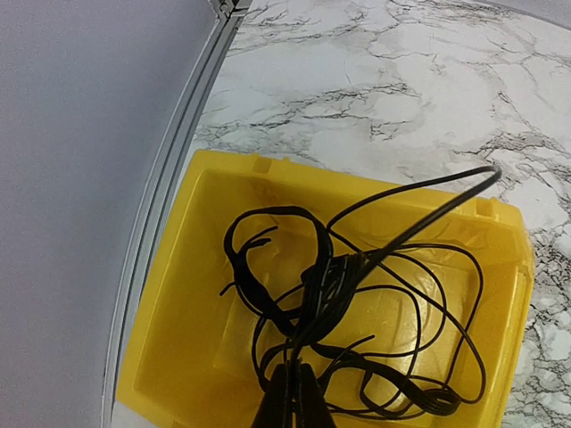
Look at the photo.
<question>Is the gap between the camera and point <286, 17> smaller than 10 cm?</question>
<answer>No</answer>
